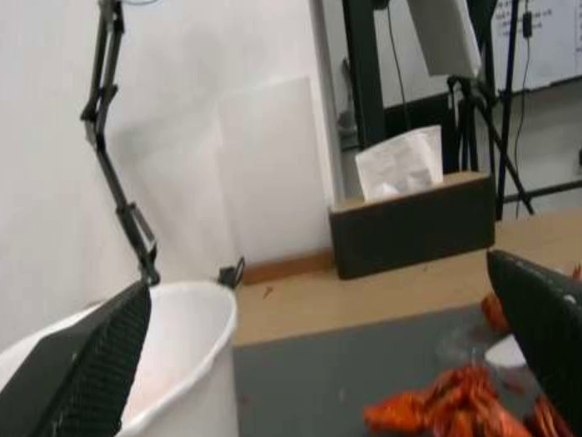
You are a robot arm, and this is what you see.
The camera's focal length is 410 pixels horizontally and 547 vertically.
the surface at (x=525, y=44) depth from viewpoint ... 212.8 cm.
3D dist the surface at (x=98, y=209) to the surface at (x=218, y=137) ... 22.6 cm.
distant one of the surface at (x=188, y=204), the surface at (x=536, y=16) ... The surface at (x=536, y=16).
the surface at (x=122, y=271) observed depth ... 67.1 cm.
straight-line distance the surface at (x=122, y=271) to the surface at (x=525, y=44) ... 220.8 cm.
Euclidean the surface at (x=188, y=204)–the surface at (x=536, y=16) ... 215.7 cm.
